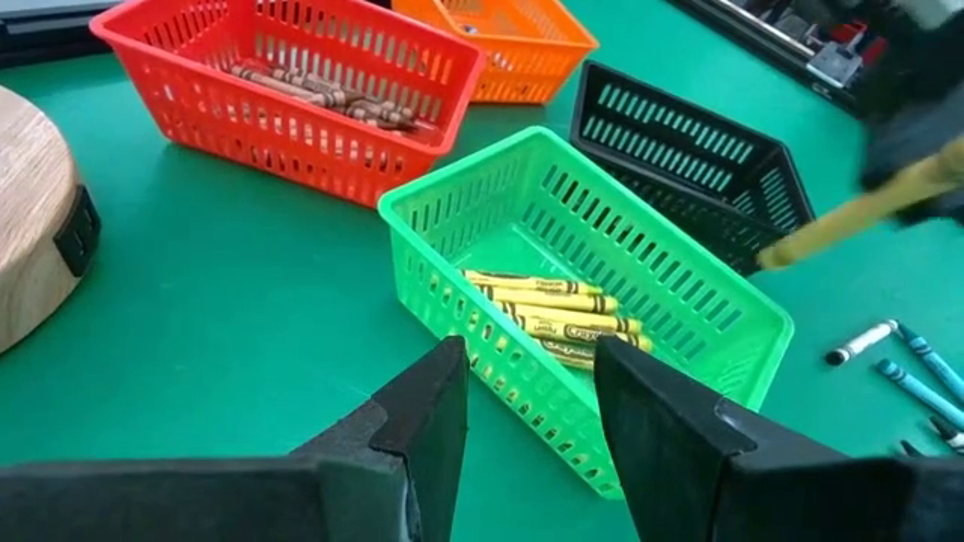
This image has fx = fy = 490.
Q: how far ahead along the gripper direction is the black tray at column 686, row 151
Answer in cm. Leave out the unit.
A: 27.5
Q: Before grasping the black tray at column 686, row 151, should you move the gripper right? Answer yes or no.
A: Yes.
